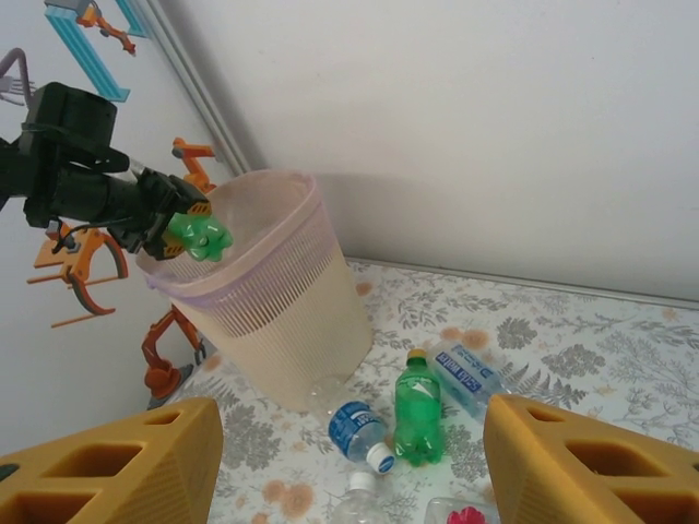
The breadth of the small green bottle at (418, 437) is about 6 cm.
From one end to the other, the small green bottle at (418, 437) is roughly 16 cm.
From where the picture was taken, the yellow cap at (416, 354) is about 62 cm away.
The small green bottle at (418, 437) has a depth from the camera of 51 cm.
